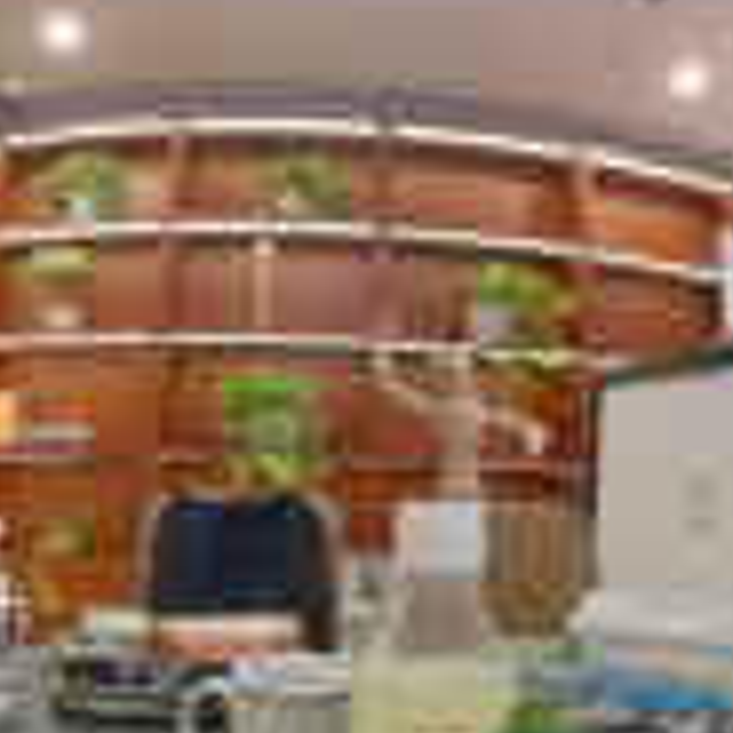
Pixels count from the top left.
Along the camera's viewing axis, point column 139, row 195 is 278 cm out.
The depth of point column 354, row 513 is 268 cm.
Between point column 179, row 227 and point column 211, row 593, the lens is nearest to point column 211, row 593.
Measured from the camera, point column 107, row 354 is 271 cm away.
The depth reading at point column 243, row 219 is 264 cm.
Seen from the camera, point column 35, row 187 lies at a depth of 275 cm.
